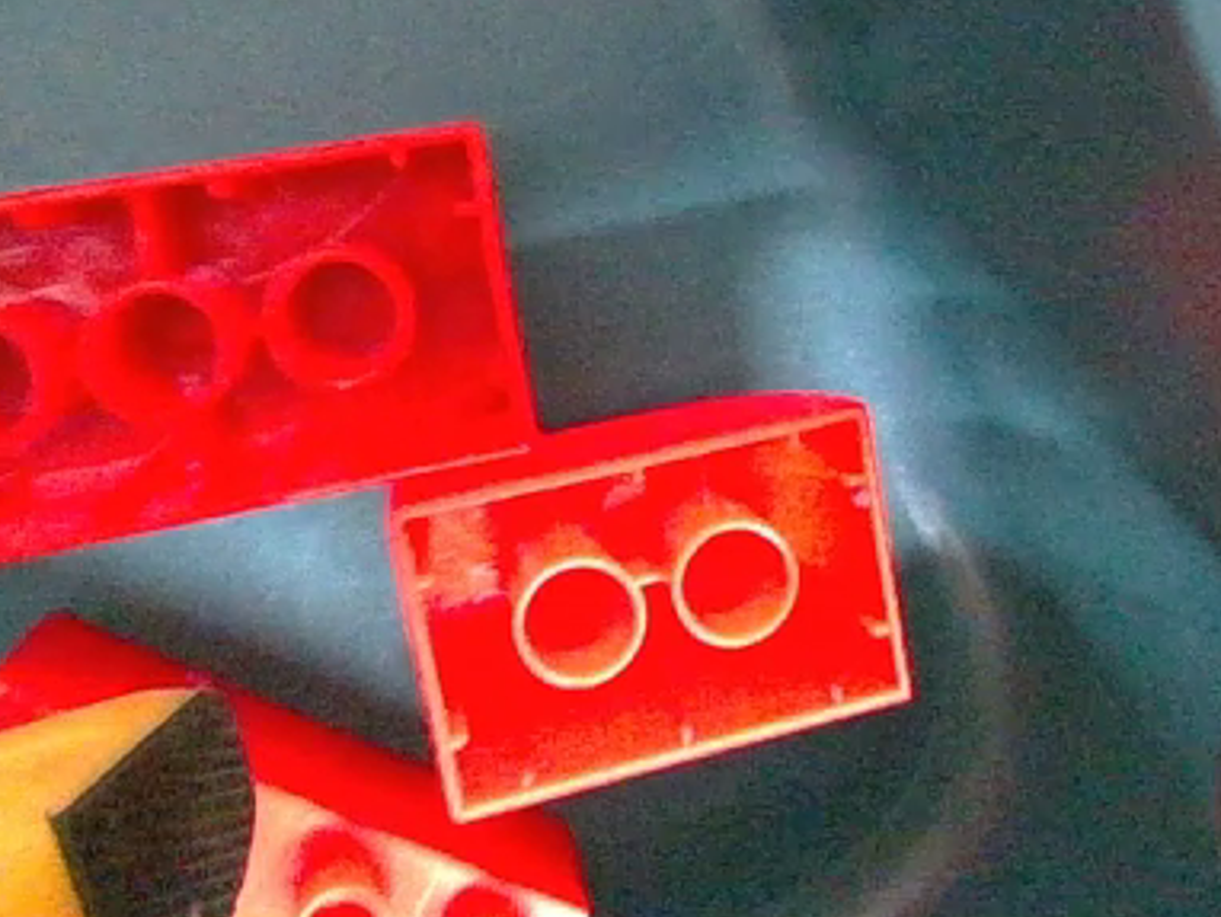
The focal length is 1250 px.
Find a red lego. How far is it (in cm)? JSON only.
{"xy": [644, 592], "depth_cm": 12.4}
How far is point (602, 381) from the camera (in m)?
0.140
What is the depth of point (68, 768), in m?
0.077
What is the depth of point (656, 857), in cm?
14.5
